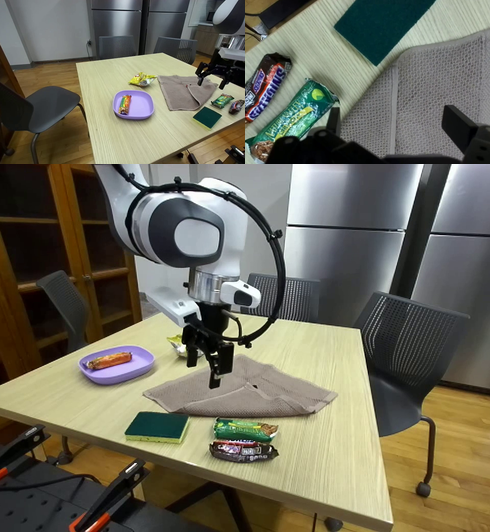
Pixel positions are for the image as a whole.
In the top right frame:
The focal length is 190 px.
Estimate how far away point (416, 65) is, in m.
0.254
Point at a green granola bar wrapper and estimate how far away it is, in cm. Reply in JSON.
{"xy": [298, 112], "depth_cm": 23.2}
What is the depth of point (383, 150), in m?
0.276
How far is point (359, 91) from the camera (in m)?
0.258
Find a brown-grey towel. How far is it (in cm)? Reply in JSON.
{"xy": [422, 78], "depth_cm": 25.8}
